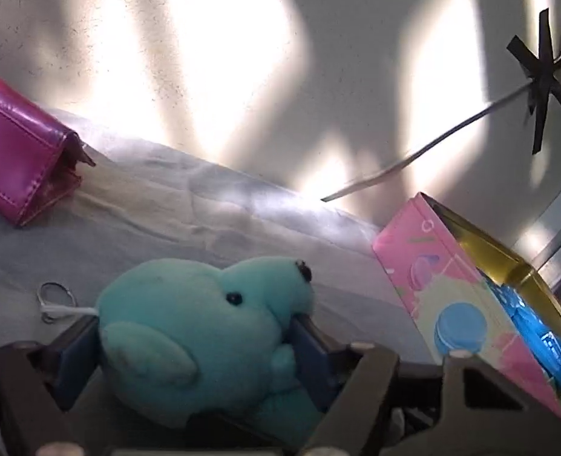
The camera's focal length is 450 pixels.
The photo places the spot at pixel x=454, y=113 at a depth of 42.9 cm.
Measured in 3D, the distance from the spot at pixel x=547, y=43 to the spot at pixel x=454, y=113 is 14.6 cm.
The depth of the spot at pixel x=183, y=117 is 33.6 cm.
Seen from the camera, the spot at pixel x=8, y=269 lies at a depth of 16.0 cm.
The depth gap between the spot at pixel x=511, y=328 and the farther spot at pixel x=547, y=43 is 11.3 cm.
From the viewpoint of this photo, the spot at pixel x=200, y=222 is 27.9 cm away.
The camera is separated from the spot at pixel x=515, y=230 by 64.4 cm.
